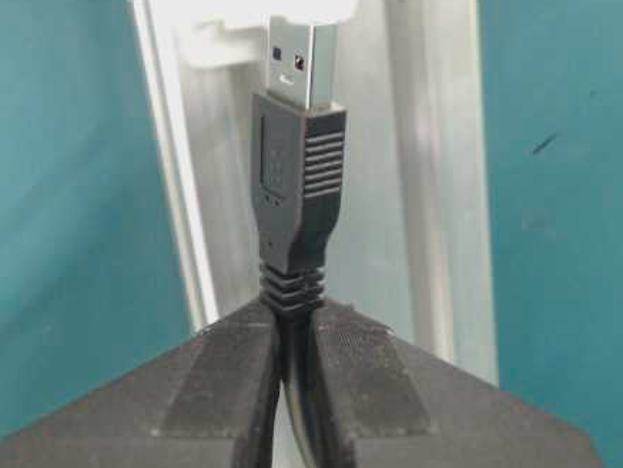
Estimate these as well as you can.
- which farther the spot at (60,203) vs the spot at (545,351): The spot at (545,351)
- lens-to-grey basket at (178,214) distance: No grey basket in view
